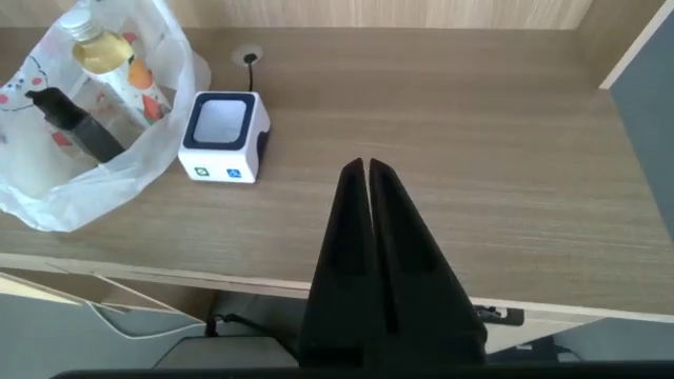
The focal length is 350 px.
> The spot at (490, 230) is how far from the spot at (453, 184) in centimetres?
7.3 cm
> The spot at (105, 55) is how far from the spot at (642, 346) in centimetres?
148.6 cm
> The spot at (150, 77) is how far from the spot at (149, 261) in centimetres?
27.3 cm
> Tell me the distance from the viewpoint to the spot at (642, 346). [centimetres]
101.6 cm
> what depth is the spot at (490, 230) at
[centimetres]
41.5 cm
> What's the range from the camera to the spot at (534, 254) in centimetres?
39.8 cm
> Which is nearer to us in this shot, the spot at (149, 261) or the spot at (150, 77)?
the spot at (149, 261)
